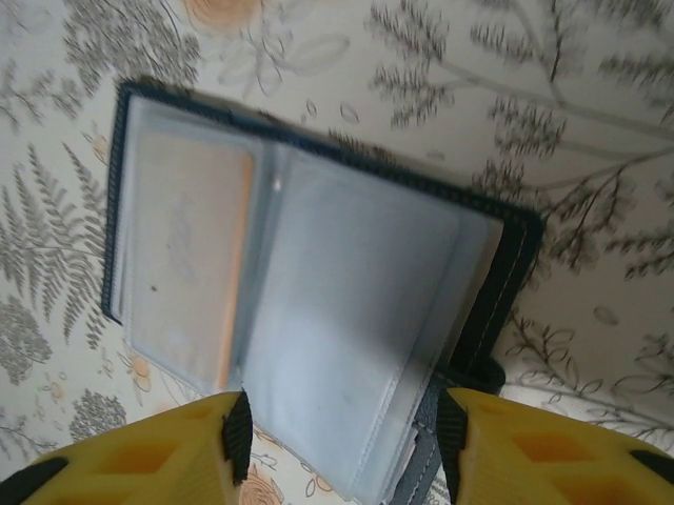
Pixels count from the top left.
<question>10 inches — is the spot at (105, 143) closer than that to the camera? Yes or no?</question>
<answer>Yes</answer>
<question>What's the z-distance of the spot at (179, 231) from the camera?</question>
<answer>Roughly 5.8 inches</answer>
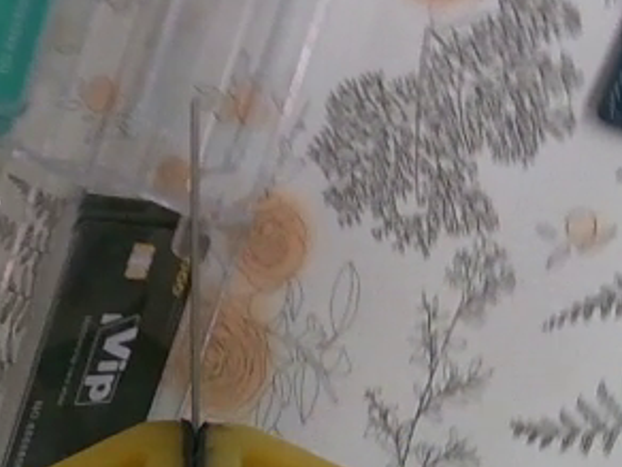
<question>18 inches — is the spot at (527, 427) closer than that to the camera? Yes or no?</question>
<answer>Yes</answer>
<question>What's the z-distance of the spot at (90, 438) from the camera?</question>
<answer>Roughly 10.2 inches</answer>
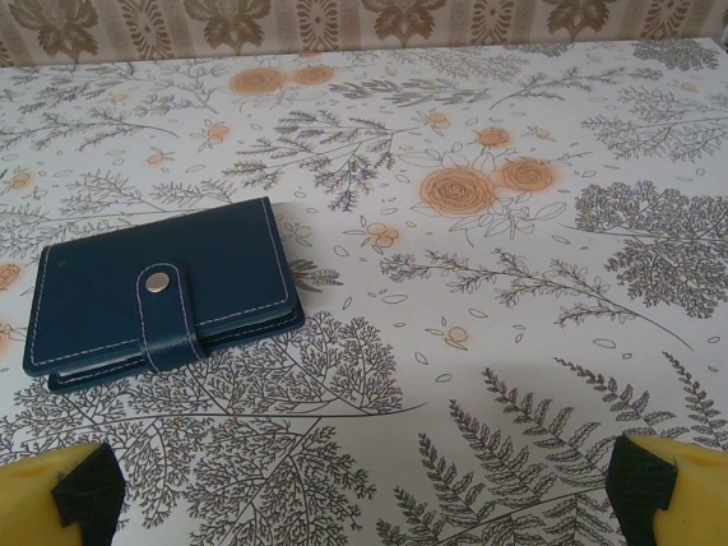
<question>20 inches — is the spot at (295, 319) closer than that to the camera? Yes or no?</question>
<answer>Yes</answer>
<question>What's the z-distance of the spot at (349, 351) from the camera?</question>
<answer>Roughly 8.0 inches</answer>
